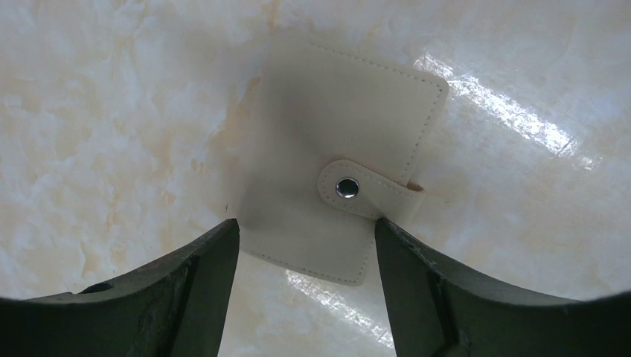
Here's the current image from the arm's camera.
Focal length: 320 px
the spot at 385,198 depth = 153 mm
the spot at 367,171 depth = 151 mm
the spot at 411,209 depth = 152 mm
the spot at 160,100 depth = 172 mm
